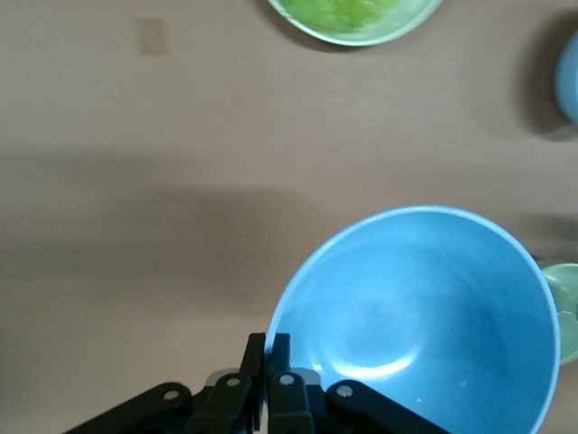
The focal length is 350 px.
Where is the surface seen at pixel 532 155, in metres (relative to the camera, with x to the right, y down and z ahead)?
(0.277, -0.076, 0.399)

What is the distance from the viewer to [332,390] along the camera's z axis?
0.363ft

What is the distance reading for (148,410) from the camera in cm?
10.1

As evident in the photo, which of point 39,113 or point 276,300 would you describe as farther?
point 276,300

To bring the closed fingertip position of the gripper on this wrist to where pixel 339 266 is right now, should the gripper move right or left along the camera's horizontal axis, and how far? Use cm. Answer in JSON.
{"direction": "right", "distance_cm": 3.3}

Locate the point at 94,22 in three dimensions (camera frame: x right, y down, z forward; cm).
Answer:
(-17.2, -17.3, 30.2)

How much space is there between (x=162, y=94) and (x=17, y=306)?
266 mm

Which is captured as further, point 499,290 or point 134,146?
point 134,146

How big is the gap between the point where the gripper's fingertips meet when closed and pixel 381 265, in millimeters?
68

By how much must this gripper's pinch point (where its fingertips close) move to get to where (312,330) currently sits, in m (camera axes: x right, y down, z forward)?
(0.021, -0.007, 0.012)

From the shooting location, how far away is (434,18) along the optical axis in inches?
13.49

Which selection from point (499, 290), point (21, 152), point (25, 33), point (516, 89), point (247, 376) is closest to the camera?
point (247, 376)

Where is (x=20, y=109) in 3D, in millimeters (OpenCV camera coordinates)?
(-244, -100, 311)

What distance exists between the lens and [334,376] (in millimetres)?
180

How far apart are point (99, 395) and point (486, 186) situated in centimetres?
50.9

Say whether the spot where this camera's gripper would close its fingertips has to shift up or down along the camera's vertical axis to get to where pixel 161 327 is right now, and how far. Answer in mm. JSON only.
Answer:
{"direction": "down", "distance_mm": 57}

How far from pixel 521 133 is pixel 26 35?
0.497m

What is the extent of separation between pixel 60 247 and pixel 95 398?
0.187 meters

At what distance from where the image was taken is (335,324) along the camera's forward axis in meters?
0.178

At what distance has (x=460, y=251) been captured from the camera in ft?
0.525

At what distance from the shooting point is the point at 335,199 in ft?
1.243

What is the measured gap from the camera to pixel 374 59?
1.132 feet

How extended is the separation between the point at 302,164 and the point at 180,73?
14.4 centimetres

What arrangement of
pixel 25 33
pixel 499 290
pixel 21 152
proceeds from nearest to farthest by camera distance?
pixel 499 290 < pixel 25 33 < pixel 21 152

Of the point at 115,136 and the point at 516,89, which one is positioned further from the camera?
the point at 516,89

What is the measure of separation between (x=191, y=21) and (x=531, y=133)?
0.378 metres

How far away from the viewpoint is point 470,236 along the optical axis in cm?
15.2
